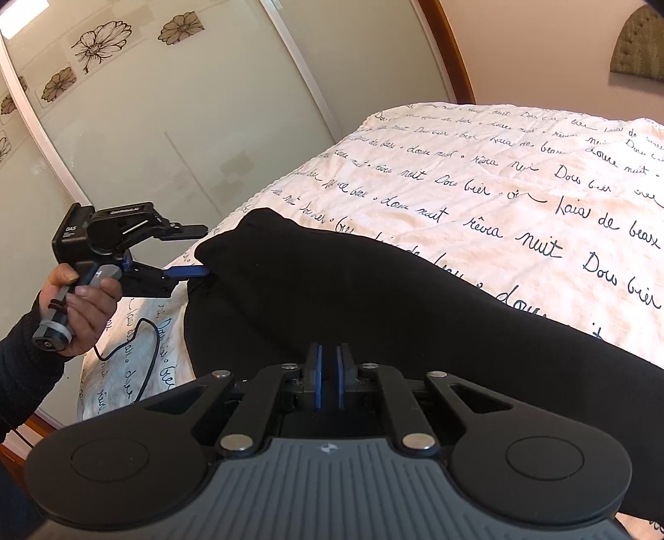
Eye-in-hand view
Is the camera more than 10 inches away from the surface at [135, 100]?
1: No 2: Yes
2
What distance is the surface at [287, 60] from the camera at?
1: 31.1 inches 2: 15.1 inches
1
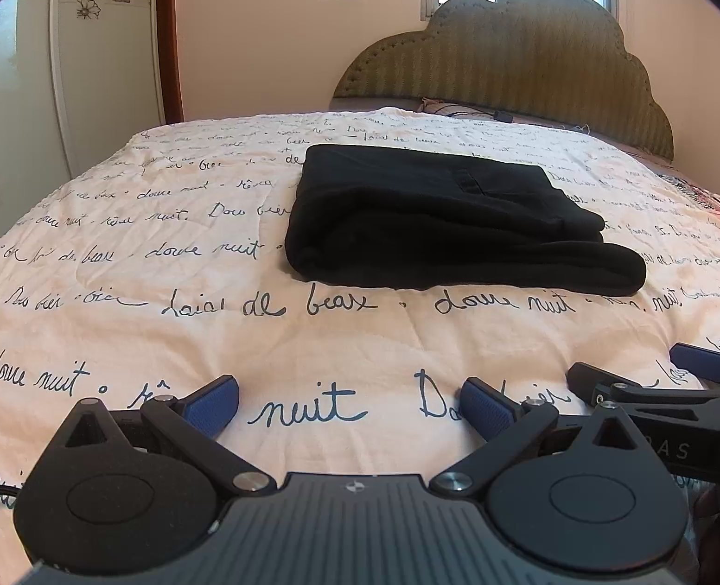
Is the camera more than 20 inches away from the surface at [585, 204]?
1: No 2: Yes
1
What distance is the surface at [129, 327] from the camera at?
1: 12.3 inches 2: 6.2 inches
2
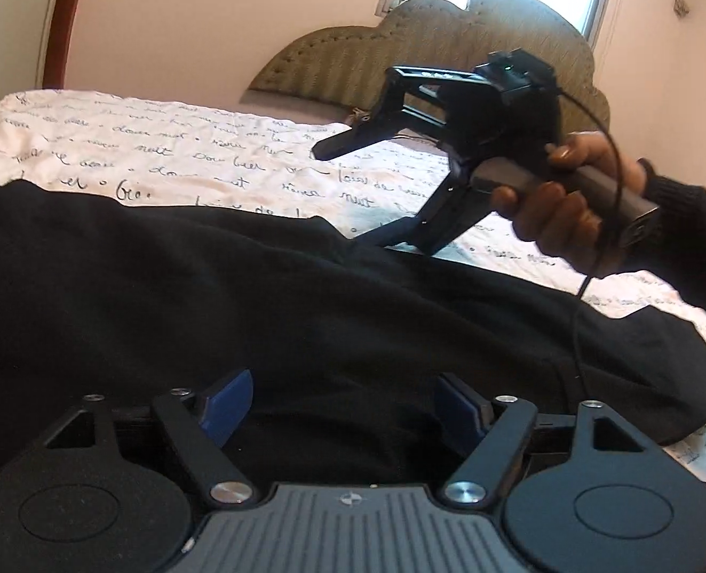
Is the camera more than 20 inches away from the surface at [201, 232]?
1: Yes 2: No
2
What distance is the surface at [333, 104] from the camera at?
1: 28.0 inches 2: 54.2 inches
2
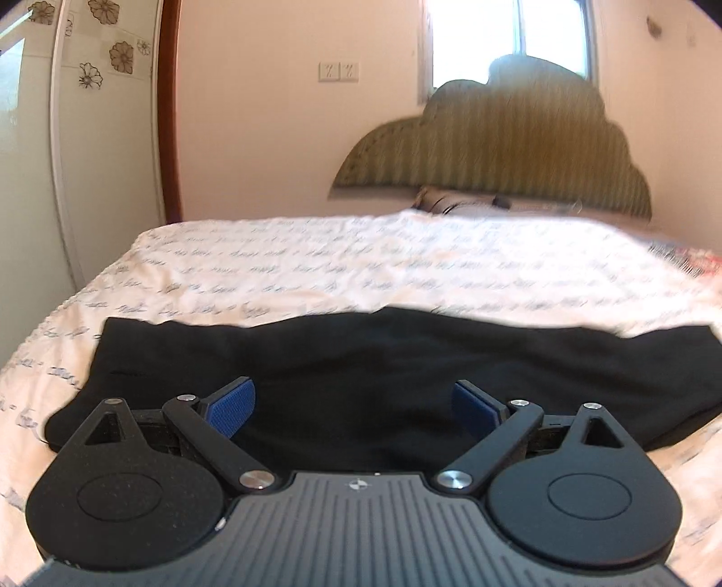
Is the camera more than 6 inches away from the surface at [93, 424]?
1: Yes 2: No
2
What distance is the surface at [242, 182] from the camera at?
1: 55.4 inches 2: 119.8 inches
1
